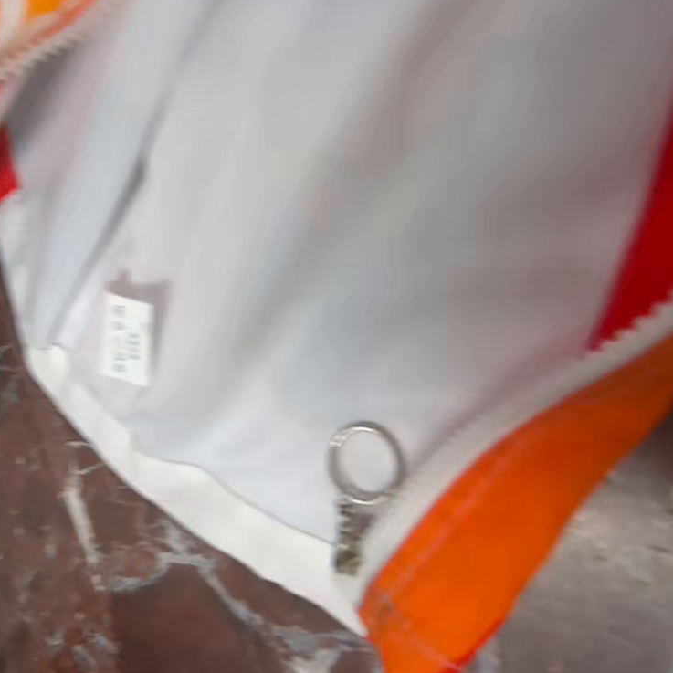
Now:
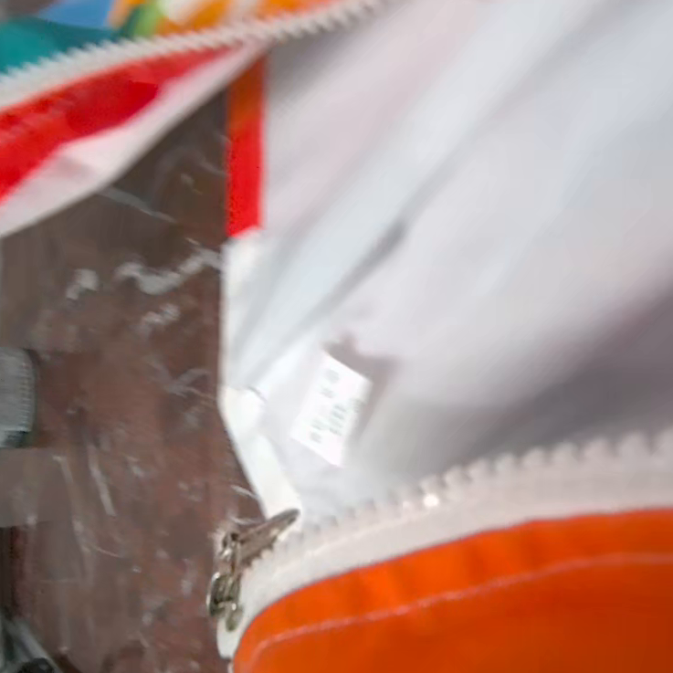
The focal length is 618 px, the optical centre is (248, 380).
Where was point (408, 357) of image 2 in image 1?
[176, 276]
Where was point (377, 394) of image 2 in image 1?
[161, 314]
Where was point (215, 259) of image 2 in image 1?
out of view
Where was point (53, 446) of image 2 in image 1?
out of view
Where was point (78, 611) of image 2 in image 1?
out of view
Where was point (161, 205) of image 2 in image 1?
out of view
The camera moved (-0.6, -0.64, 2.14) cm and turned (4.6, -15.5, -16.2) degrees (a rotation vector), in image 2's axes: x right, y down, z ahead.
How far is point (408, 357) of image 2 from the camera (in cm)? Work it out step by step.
In image 1: (176, 276)
Lens distortion: small
With the camera's turn undone = (176, 276) rotated by (-4.6, 15.5, 16.2) degrees = (367, 333)
Parallax in x = 367 - 408 = -41 px
Pixels from centre = 367 - 248 = 119 px
Depth = (focal length × move right - pixels from centre × move ahead) / parallax = (618 × (-0.6) - 119 × 2.14) / (-41) = (-370.8 - 254.66) / (-41) = -625.46 / (-41) = 15.3 cm
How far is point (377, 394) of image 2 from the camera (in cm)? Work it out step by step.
In image 1: (161, 314)
Lens distortion: small
With the camera's turn undone = (161, 314) rotated by (-4.6, 15.5, 16.2) degrees = (342, 365)
Parallax in x = 342 - 377 = -35 px
Pixels from centre = 342 - 248 = 94 px
Depth = (focal length × move right - pixels from centre × move ahead) / parallax = (618 × (-0.6) - 94 × 2.14) / (-35) = (-370.8 - 201.16) / (-35) = -571.96 / (-35) = 16.3 cm
